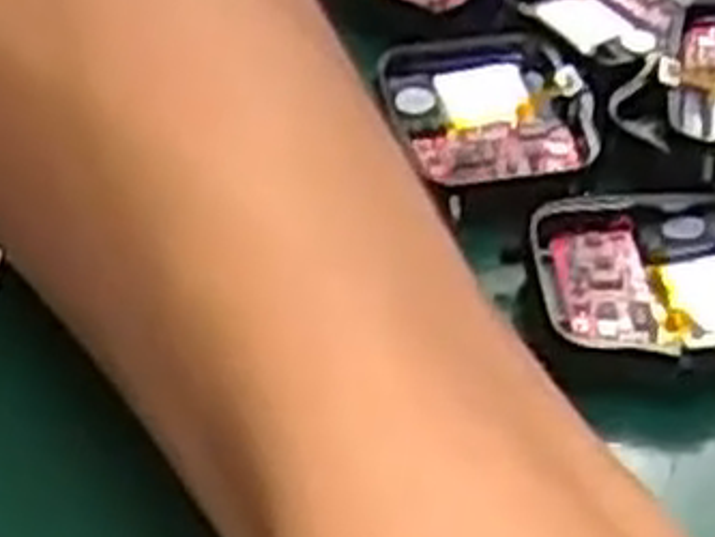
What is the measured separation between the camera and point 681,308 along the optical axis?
0.266 metres

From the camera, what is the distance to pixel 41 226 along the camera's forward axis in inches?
10.08

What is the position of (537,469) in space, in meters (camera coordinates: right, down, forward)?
(0.021, 0.023, 0.183)

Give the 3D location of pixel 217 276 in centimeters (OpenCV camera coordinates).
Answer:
(-1.8, 0.1, 20.6)

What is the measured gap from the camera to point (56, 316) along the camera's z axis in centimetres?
25.9

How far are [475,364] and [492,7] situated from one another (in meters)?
0.142

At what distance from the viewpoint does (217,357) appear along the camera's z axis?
0.199 metres

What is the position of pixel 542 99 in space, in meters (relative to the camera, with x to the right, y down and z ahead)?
(0.035, -0.032, 0.307)

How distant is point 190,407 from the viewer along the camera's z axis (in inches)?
8.30

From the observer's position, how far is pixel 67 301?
9.95 inches

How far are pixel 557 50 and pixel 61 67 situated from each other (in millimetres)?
116

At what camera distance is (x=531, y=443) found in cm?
18.8

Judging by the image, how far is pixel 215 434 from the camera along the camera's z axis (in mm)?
205

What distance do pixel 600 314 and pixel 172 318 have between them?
3.39 inches

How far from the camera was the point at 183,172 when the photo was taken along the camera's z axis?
0.715ft
